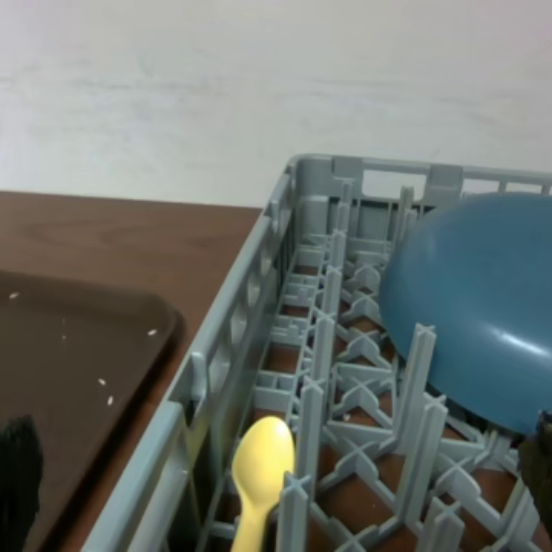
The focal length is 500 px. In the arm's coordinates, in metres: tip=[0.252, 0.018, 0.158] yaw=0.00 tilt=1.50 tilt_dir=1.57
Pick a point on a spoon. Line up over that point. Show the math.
Spoon: at (258, 476)
Where the gripper would land: below the image
Offset right in the image ≈ -0.009 m
Offset up in the image ≈ 0.104 m
Image right, in the arm's axes = (cos(yaw), sin(yaw)) = (cos(0.00), sin(0.00)) = (1.000, 0.000)
Image up, in the arm's axes = (-sin(yaw), cos(yaw)) = (0.000, 1.000)
Move = offset right × image right + offset up × image up = -0.009 × (1.000, 0.000) + 0.104 × (0.000, 1.000) = (-0.009, 0.104) m
New position = tip + move = (0.252, 0.018) + (-0.009, 0.104) = (0.243, 0.122) m
Length of the move = √((-0.009)² + 0.104²) = 0.104 m
Lined up already (within 0.02 m)? 0.104 ≥ 0.02, so no
